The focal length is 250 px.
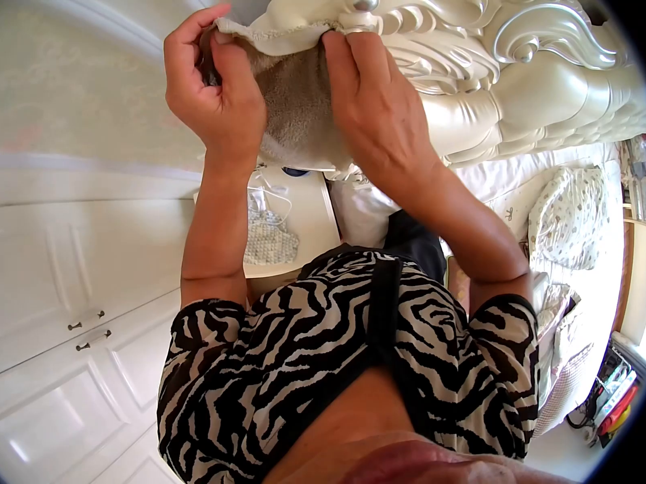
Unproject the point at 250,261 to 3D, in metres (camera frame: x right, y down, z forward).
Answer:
(-0.270, 0.074, 0.907)

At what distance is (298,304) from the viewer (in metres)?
0.267

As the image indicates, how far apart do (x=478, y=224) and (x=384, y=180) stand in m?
0.117

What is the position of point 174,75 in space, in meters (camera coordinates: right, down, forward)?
(-0.088, -0.103, 0.107)

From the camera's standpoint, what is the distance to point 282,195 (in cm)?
87.5

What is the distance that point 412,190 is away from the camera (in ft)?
0.640

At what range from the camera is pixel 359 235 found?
3.011ft

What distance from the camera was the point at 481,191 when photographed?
82.5 cm

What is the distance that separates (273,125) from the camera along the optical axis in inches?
10.34

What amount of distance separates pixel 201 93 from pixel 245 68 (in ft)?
0.111

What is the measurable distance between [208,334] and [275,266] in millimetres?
665

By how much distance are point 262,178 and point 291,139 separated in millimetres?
611

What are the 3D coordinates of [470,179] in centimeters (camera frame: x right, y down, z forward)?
(58.0, -23.3, 81.9)

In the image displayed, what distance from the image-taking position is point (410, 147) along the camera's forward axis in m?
0.169

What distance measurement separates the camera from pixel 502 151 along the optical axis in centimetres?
52.1

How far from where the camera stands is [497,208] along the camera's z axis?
2.722 ft
